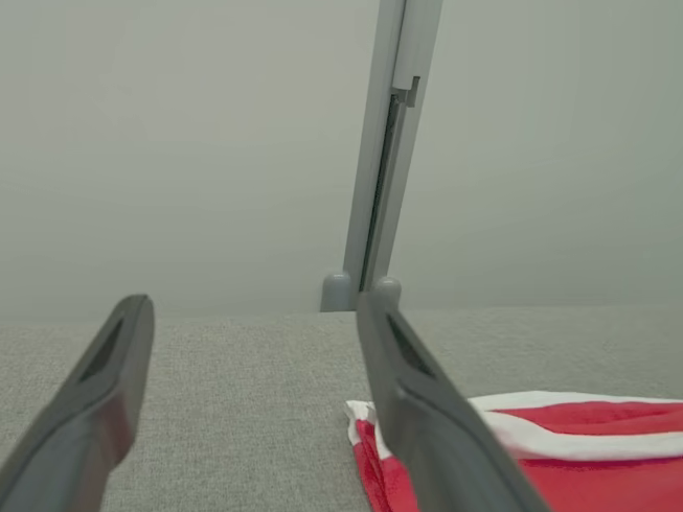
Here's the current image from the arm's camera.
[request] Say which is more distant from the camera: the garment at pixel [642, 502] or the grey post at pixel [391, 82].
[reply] The grey post.
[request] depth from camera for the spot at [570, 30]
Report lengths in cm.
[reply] 63.8 centimeters.
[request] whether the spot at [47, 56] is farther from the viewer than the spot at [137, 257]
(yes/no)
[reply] No.
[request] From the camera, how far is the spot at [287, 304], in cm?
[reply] 72.9 centimeters.
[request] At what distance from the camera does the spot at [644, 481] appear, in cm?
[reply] 24.5 centimeters.
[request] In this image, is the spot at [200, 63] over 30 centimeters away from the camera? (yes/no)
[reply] Yes.
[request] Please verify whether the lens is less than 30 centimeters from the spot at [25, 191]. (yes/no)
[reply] No.
